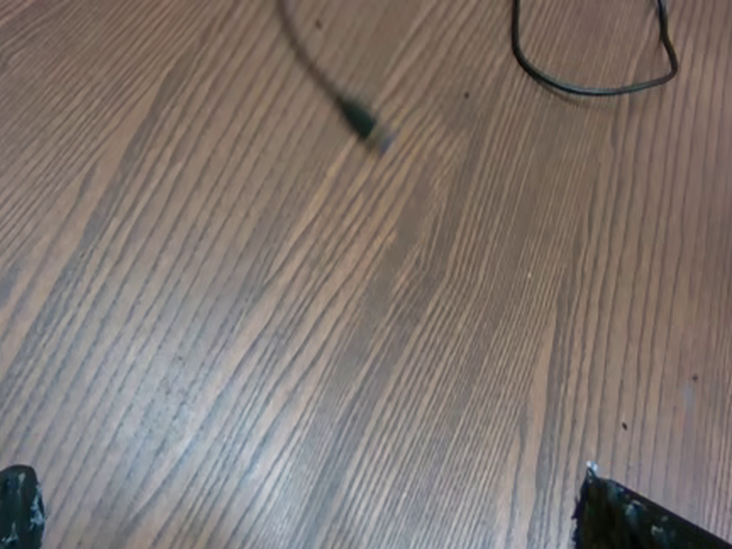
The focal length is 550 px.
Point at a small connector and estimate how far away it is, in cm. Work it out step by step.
Location: (363, 124)
Endpoints: (338, 98), (387, 147)
Size in pixels = √((387 − 338)² + (147 − 98)²) = 69 px
True size ≈ 4.7 cm
Depth = focal length × true size ÷ size in pixels = 550 × 4.7 ÷ 69 = 37.5 cm
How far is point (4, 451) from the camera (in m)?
0.256
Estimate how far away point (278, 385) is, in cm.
29.1
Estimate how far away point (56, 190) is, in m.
0.306
